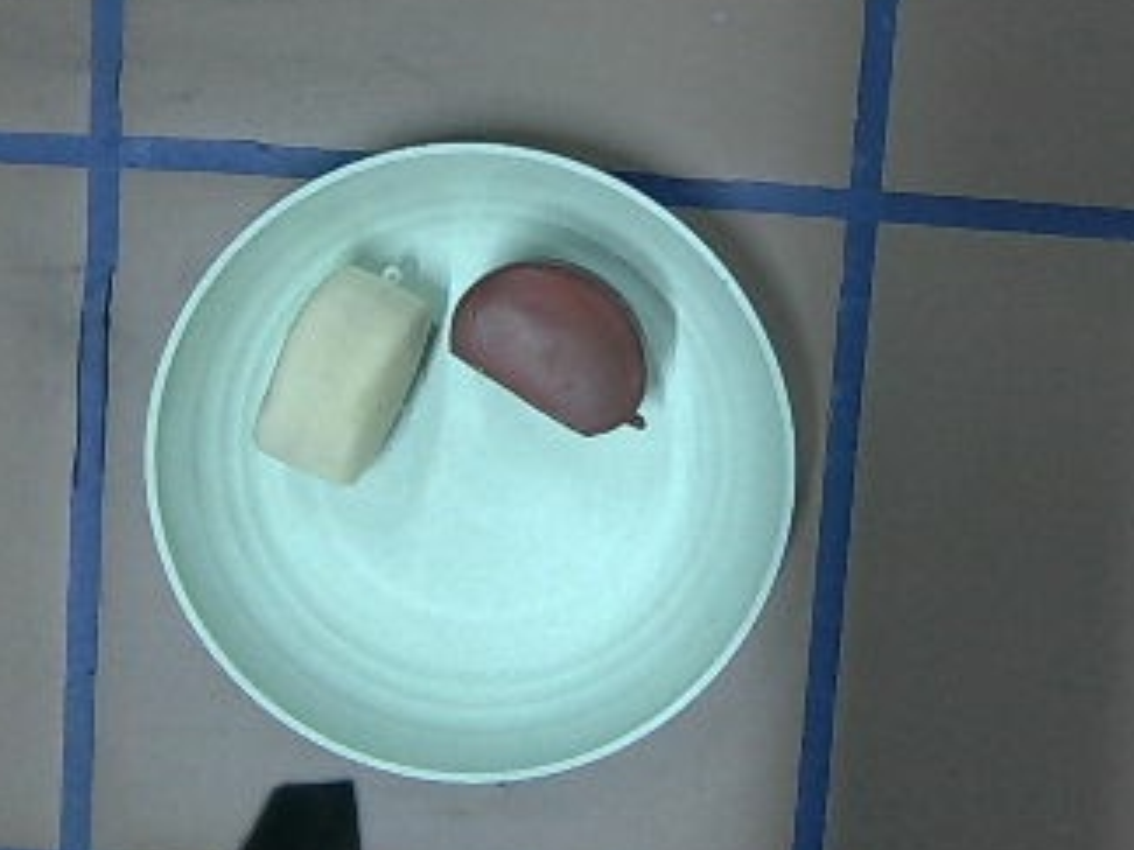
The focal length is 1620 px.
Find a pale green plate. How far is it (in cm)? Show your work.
Position in the image: (470, 687)
Edge pixels: (145, 463), (796, 463)
Size in pixels = 796 - 145 = 651 px
True size ≈ 20.1 cm
Depth = focal length × true size / size in pixels = 1620 × 20.1 / 651 = 50.0 cm
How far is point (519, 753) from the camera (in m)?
0.515
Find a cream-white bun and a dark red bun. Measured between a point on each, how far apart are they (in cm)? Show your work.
Cream-white bun: at (344, 372), depth ≈ 48.0 cm
Dark red bun: at (554, 351), depth ≈ 47.9 cm
Difference in the image plane ≈ 6.3 cm
Depth difference = 48.0 - 47.9 = 0.1 cm
Distance = √(difference in the image plane² + depth difference²) = √(6.3² + 0.1²) = 6.3 cm
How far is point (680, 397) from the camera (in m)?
0.518
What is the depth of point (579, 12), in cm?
51.2
